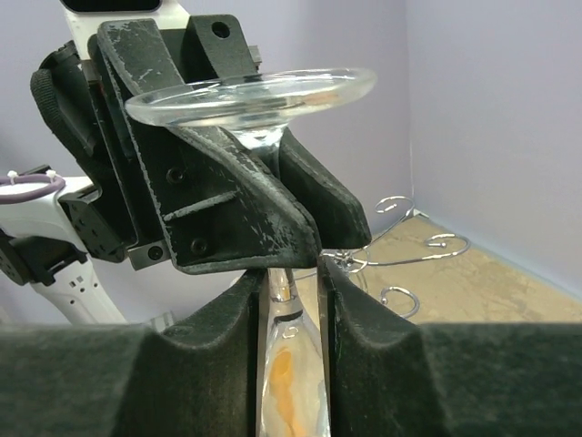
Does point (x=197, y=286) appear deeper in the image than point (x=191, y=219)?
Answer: yes
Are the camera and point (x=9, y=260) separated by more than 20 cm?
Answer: yes
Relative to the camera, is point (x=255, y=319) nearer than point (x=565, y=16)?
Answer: yes
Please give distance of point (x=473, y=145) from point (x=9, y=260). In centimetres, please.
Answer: 84.7 cm
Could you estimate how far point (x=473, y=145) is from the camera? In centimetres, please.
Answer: 79.2 cm
